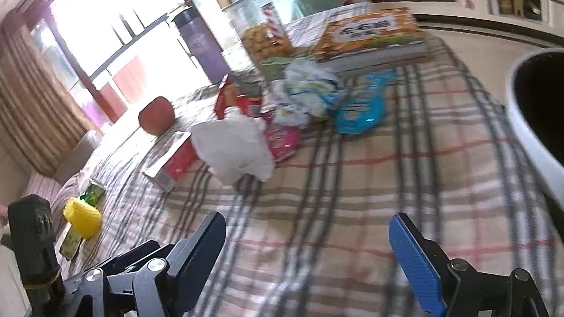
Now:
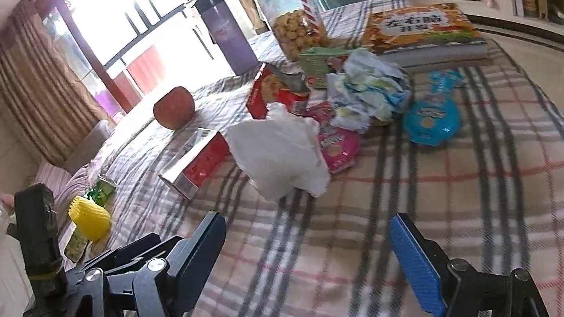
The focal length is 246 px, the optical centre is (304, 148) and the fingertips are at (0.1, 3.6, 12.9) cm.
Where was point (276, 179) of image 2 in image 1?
[230, 167]
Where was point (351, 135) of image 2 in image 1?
[293, 130]
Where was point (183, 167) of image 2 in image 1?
[162, 164]
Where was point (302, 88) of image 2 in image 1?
[258, 94]
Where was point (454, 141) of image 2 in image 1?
[376, 129]
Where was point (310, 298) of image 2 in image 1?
[254, 261]
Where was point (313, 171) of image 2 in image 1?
[260, 160]
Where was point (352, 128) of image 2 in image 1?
[292, 124]
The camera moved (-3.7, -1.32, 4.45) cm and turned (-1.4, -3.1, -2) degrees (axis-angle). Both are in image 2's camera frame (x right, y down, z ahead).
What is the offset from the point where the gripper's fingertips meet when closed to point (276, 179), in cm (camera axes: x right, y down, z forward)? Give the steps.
Same point in image 1: (230, 167)
Lens distortion: too large to triangulate
Depth by eye ≈ 17.8 cm
Right of the camera = (x - centre x) × depth / focal length = (276 - 304) × 17.8 / 246 = -2.0 cm
Down from the camera = (y - centre y) × depth / focal length = (179 - 148) × 17.8 / 246 = 2.2 cm
From the fingertips = (right, down, depth) - fingertips = (-2.0, 2.2, 17.8) - (0.1, 3.6, 12.9) = (-2.1, -1.4, 4.9) cm
Between the fingers? no
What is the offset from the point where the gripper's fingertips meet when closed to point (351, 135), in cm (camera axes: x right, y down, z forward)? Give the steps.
Same point in image 1: (293, 130)
Lens distortion: small
Corrected for the turn = (293, 130) rotated by (1.4, 3.1, 2) degrees = (307, 124)
Shift in x = 307 - 351 = -44 px
Pixels from centre = 307 - 304 = 3 px
Depth = (focal length × move right - pixels from centre × move ahead) / shift = (246 × (-3.7) - 3 × 4.45) / (-44) = (-910.2 - 13.35) / (-44) = -923.55 / (-44) = 21.0 cm
Right of the camera = (x - centre x) × depth / focal length = (351 - 304) × 21.0 / 246 = 4.0 cm
Down from the camera = (y - centre y) × depth / focal length = (135 - 148) × 21.0 / 246 = -1.1 cm
From the fingertips = (right, down, depth) - fingertips = (4.0, -1.1, 21.0) - (0.1, 3.6, 12.9) = (3.9, -4.7, 8.1) cm
Between the fingers? no
